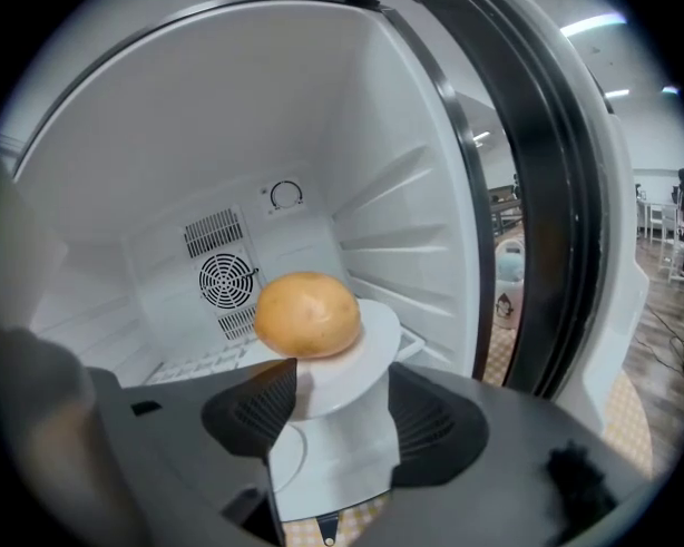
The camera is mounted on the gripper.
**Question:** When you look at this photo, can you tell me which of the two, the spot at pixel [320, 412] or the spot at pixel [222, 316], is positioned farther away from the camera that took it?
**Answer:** the spot at pixel [222, 316]

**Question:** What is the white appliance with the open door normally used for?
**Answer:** Keeping food and drinks cold.

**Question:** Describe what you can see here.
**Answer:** A gripper with two dark fingers is in front of an open white fridge. Between the fingers and the back of the fridge, a smooth yellow-brown item that looks like a potato rests on a white plate. To the right, past the open door, is a room with ceiling lights and white chairs.

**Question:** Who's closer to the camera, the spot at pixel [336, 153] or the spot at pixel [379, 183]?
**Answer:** the spot at pixel [379, 183]

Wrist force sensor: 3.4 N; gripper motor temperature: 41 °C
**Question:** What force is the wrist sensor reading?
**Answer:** The wrist force sensor reads 3.4 N.

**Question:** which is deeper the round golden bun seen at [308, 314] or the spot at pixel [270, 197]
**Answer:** the spot at pixel [270, 197]

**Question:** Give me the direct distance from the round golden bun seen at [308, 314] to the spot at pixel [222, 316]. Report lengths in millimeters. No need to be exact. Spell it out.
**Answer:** one hundred ninety-eight millimetres

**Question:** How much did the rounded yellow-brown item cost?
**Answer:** Can't tell from the photo.

